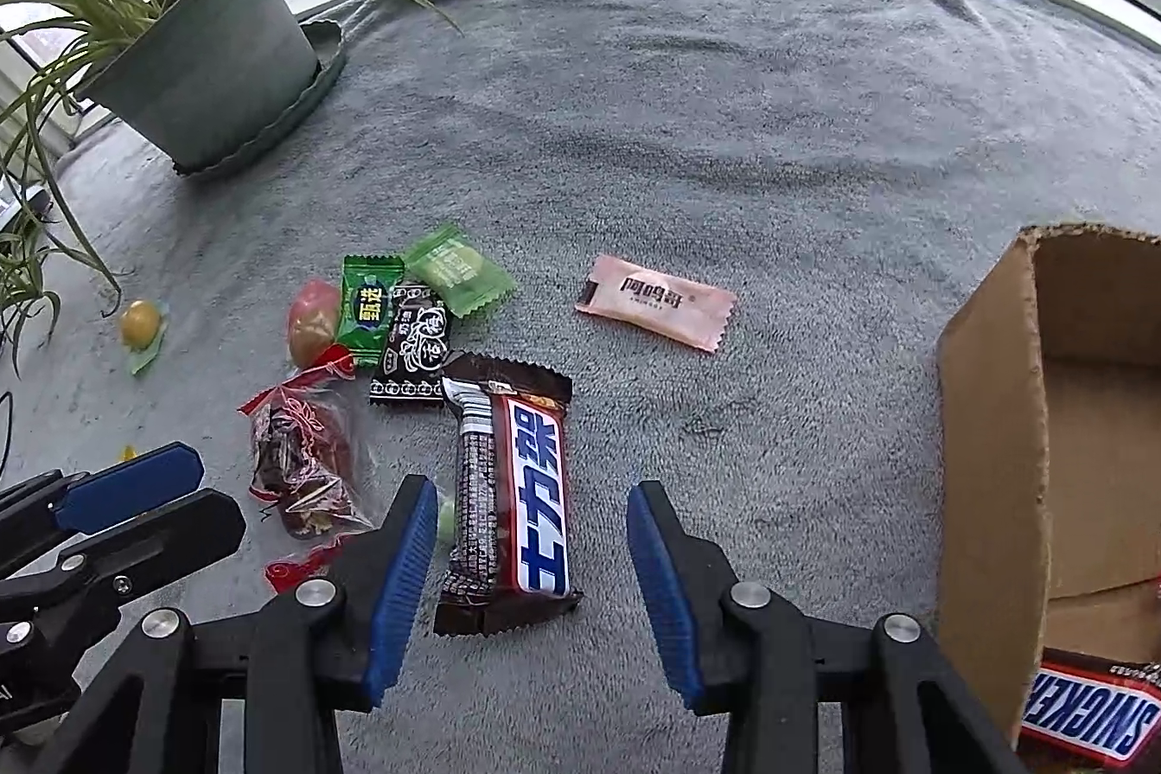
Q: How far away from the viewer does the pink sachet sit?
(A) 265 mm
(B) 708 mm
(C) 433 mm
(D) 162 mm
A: (D)
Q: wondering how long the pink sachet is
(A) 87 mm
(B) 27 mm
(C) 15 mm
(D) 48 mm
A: (D)
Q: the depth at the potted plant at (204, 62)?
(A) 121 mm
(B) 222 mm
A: (B)
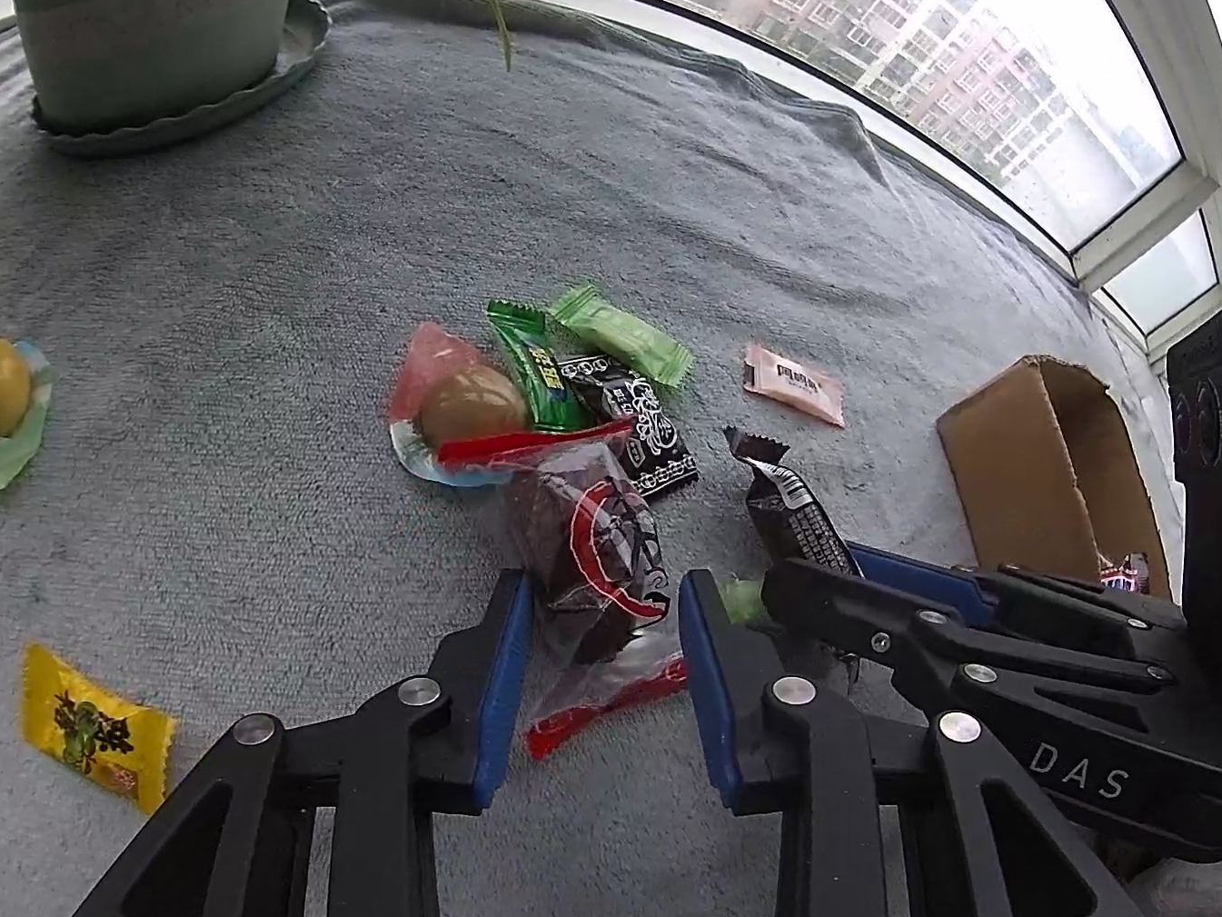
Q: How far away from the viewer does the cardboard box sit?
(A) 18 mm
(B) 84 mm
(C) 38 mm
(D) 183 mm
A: (D)
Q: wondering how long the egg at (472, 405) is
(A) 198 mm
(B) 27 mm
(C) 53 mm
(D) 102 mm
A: (B)
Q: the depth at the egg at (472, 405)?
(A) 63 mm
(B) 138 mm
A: (B)
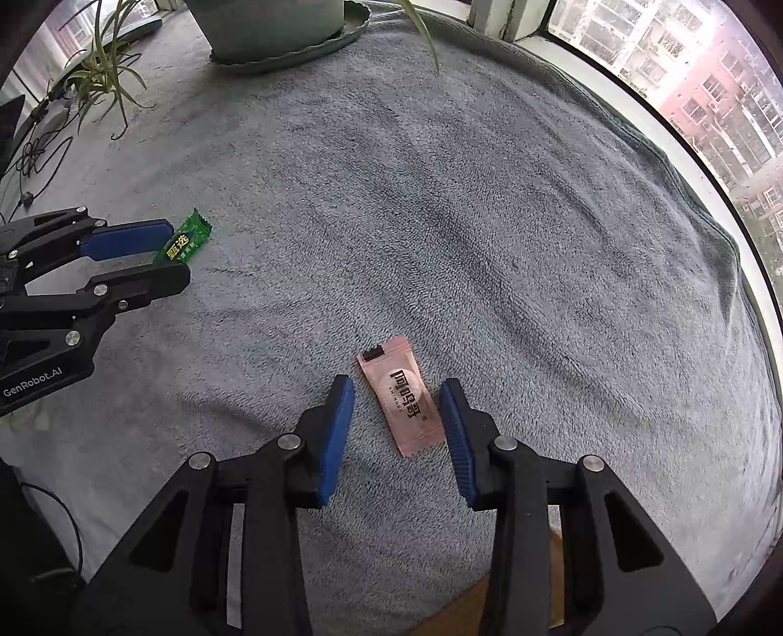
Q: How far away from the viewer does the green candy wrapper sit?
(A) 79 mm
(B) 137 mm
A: (B)
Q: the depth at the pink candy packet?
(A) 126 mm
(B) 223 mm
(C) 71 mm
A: (A)
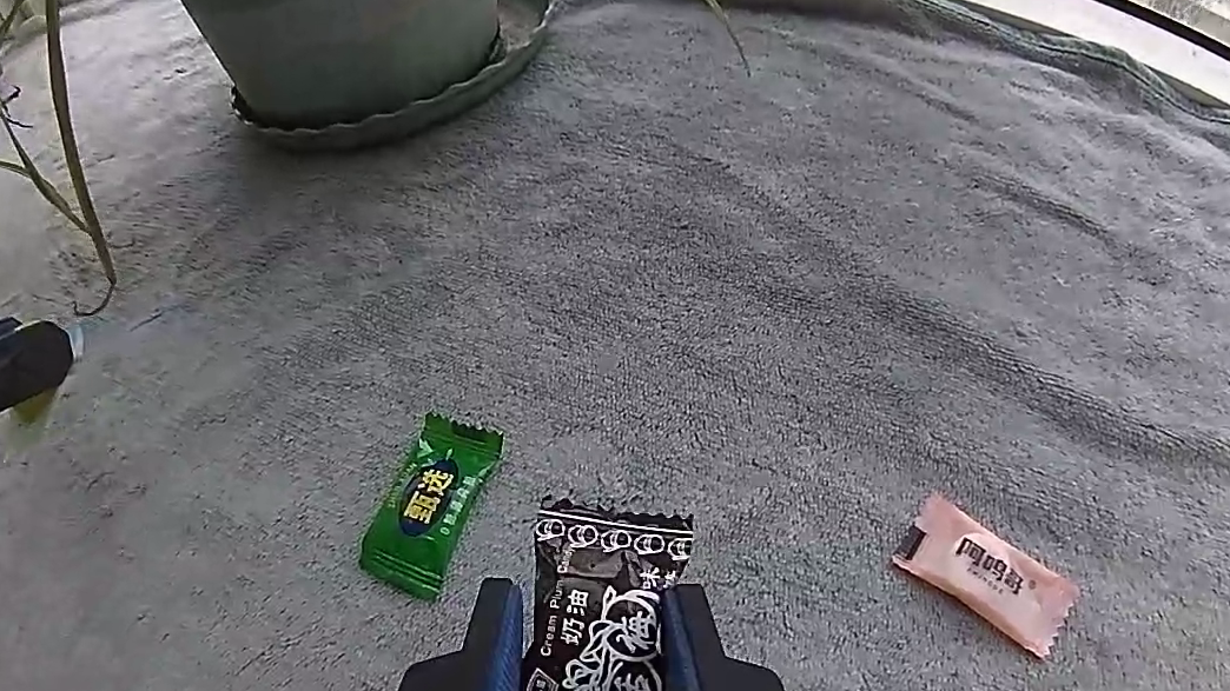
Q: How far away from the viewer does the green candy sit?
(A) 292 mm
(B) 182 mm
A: (B)
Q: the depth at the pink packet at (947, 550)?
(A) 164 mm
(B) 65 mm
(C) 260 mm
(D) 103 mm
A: (A)
